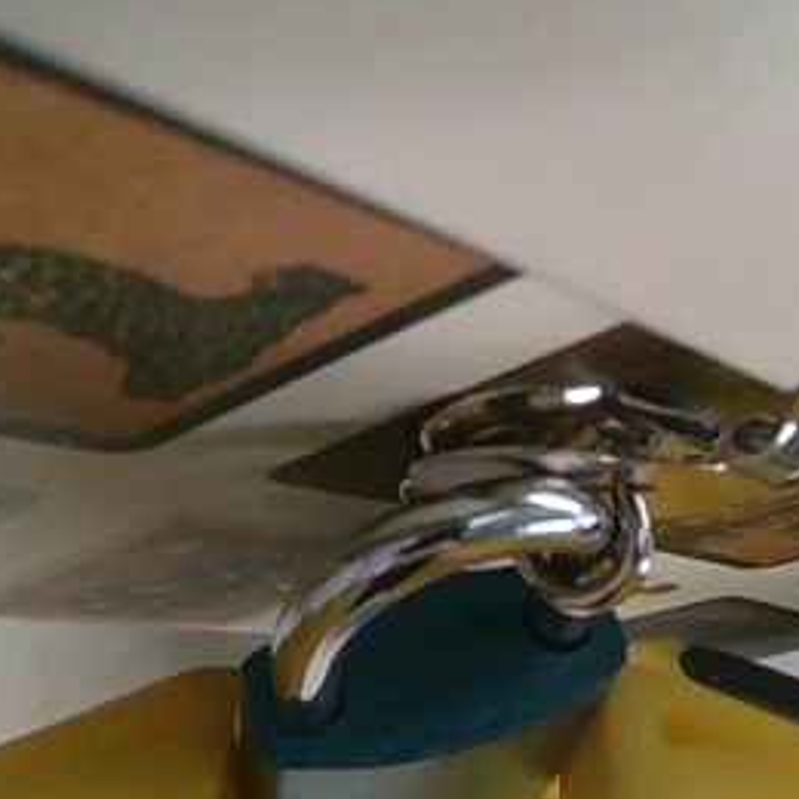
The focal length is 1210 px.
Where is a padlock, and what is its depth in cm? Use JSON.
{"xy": [428, 689], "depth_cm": 7.9}
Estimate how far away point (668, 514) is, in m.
0.094
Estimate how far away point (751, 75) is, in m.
0.045
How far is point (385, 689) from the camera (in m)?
0.078
